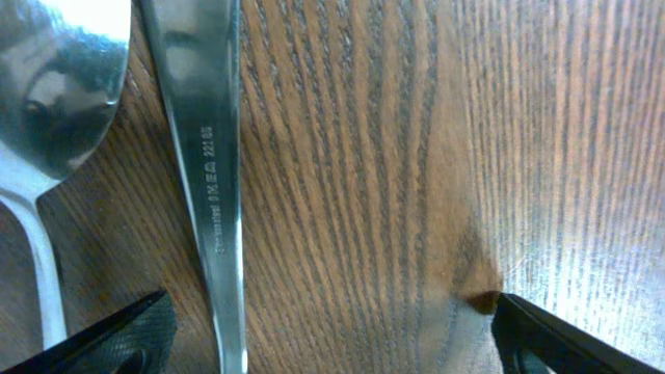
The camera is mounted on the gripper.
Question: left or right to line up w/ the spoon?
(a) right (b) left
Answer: (b)

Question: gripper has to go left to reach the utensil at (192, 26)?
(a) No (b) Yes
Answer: (b)

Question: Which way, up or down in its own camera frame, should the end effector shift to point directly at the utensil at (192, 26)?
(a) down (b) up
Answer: (b)

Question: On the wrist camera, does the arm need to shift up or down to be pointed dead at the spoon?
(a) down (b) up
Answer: (b)

